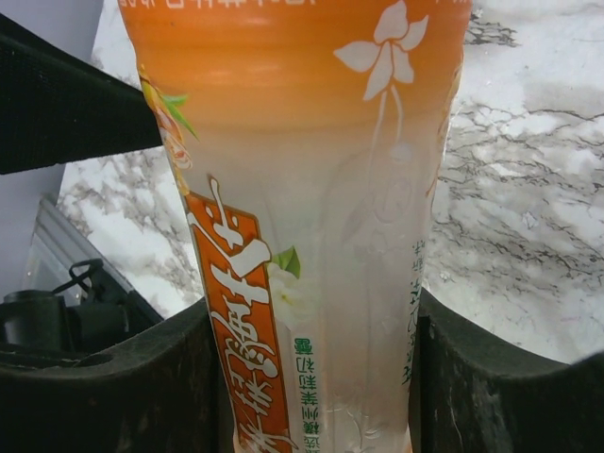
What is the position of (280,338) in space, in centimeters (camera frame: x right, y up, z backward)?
(-0.4, -2.2, -8.0)

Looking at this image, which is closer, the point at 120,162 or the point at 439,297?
the point at 439,297

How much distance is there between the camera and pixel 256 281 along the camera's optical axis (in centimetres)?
7.4

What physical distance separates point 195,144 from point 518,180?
0.817 feet

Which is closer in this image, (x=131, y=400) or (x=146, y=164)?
(x=131, y=400)

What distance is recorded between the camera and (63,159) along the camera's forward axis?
0.153m

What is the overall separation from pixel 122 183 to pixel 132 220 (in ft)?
0.175

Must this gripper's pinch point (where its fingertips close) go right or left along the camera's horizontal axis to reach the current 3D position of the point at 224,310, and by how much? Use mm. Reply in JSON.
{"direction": "left", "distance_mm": 23}

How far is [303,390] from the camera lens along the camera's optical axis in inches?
3.39

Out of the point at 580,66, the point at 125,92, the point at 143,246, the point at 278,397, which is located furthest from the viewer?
the point at 143,246

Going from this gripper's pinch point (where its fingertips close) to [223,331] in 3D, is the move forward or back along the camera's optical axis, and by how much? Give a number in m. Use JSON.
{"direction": "back", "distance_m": 0.061}

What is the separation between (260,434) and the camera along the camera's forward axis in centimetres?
10.1

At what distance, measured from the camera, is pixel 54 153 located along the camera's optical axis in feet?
0.494

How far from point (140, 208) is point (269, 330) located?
48.6 centimetres

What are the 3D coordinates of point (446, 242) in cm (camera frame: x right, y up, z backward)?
(10.4, -1.1, -28.6)

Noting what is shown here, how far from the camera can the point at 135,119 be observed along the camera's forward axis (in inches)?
5.54

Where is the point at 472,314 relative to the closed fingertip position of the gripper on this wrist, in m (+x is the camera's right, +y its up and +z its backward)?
(0.111, -0.042, -0.125)

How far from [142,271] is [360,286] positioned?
49.4cm

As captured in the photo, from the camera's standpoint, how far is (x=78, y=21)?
60.6 centimetres

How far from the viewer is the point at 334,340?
80 mm

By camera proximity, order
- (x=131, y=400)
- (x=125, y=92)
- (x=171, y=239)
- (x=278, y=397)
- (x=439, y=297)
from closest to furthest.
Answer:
(x=131, y=400) → (x=278, y=397) → (x=125, y=92) → (x=439, y=297) → (x=171, y=239)

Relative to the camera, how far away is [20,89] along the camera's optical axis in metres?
0.133

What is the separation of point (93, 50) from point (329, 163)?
0.652 metres

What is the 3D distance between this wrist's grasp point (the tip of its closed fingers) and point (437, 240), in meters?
0.169

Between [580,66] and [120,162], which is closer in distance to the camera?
[580,66]

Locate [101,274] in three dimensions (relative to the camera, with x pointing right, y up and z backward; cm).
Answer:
(-26.5, -6.4, -56.8)

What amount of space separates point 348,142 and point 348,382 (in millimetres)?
52
